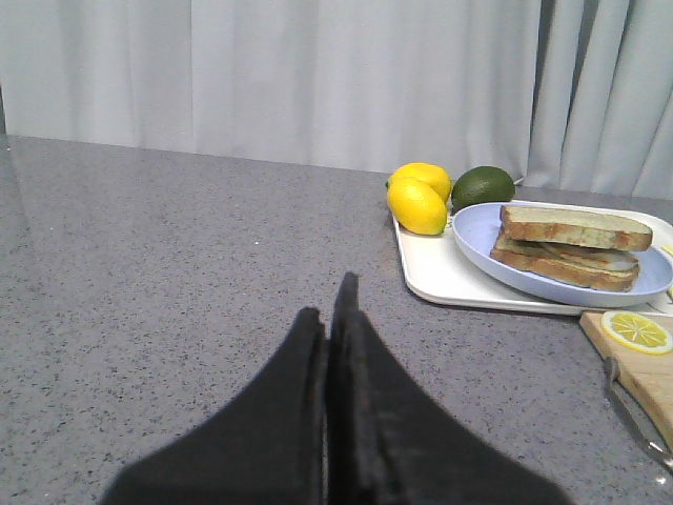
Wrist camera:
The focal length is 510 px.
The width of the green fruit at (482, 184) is 0.047m.
